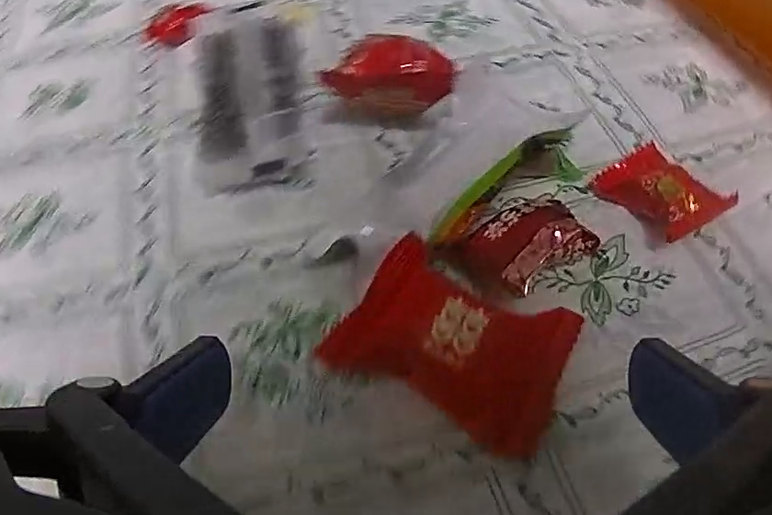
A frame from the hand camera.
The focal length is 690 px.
From the camera's view, relative to the small red candy @ [663, 191], the dark red foil candy @ [527, 237] is on the left.
the location of the small red candy @ [663, 191] relative to the rounded red packet @ [387, 76], in camera left/right, up/down, forward/back: 101 millimetres to the right, 44 millimetres down and 23 millimetres back
Toward the rounded red packet @ [387, 76], the big red packet @ [454, 345] needs a camera-frame move of 23 millimetres to the left, 85 millimetres up and 77 millimetres forward.
The answer for where the rounded red packet @ [387, 76] is vertically in the image relative to the dark red foil candy @ [527, 237] is up.
